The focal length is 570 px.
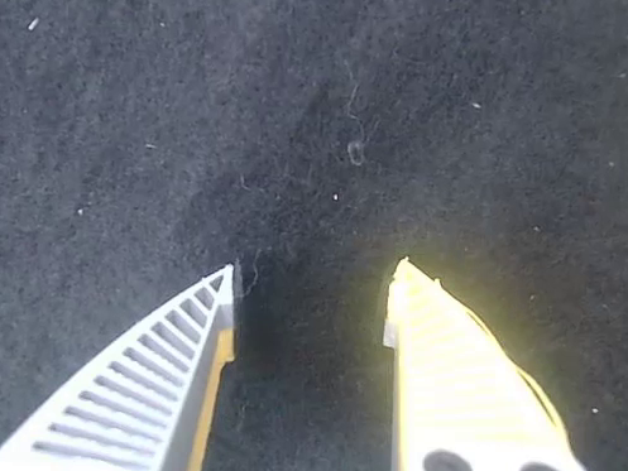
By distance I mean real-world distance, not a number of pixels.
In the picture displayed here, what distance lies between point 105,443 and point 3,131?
0.103 metres

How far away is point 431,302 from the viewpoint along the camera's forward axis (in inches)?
4.41

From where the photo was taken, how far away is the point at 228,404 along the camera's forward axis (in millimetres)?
141

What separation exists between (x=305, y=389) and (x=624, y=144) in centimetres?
9.5

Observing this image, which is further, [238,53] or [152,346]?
[238,53]

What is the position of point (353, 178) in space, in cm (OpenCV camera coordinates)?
(1.0, -1.4, 13.9)

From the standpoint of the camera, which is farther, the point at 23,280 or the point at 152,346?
the point at 23,280

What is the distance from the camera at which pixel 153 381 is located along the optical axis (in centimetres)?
9.4

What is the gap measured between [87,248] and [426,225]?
0.085 meters

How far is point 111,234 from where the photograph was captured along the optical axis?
0.475ft

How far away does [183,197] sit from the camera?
5.65 inches

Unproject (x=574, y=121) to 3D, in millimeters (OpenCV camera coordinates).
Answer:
(61, -27, 134)

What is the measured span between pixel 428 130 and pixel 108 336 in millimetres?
94

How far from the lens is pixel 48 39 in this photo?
0.493 ft

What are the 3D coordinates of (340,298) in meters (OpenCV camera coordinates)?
(0.006, 0.015, 0.138)

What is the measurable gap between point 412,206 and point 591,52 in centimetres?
5.6

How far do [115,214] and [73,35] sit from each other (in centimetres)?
4.9

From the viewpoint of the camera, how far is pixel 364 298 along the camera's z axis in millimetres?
138

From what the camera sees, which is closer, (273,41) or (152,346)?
(152,346)

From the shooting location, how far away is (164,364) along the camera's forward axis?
9.8cm

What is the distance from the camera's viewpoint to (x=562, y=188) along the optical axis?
134 mm
